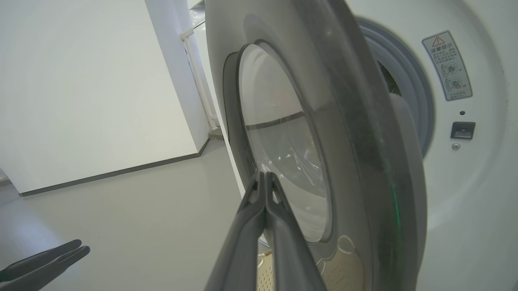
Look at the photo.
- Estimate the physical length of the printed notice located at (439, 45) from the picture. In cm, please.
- around 7.8 cm
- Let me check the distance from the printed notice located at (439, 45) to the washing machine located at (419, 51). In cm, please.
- around 1.9 cm
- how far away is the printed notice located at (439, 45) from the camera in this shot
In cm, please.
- around 21.3 cm
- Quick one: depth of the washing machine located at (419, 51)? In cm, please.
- around 22.8 cm
